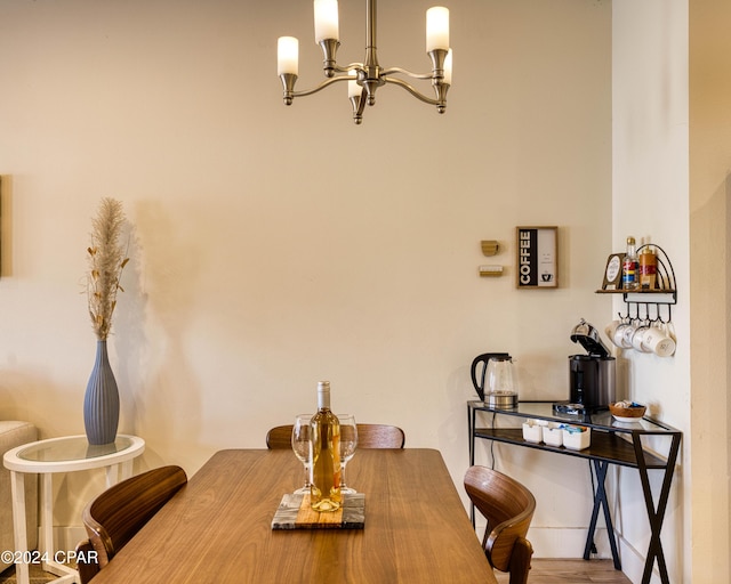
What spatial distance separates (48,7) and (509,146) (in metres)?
2.49

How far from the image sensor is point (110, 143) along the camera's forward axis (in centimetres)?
303

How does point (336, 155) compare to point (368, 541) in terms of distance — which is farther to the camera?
point (336, 155)

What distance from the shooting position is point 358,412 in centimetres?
301

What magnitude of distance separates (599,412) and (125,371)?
233 centimetres

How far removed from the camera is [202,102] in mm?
3031

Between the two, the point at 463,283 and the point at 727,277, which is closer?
the point at 727,277

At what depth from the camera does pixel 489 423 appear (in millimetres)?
3004

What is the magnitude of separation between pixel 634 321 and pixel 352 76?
1773 millimetres

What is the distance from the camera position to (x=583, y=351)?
297 cm

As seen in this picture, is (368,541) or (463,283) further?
(463,283)

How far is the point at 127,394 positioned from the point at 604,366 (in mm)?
2358

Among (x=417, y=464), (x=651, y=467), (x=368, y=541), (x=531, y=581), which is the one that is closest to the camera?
(x=368, y=541)

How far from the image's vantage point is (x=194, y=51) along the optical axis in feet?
9.98

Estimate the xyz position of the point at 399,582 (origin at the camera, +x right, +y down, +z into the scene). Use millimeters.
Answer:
(65, 564, 1135)

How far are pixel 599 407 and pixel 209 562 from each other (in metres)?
2.02

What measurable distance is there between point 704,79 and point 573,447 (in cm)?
154

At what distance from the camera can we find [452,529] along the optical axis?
4.57 ft

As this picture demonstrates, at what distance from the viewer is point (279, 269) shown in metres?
3.01

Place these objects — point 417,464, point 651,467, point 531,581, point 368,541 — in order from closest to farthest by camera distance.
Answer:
point 368,541, point 417,464, point 651,467, point 531,581

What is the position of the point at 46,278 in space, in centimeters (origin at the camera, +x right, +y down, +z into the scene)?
(-165, -7, 302)

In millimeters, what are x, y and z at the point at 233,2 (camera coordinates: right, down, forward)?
(-685, -1503, 3037)

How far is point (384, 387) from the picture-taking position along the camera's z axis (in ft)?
9.84
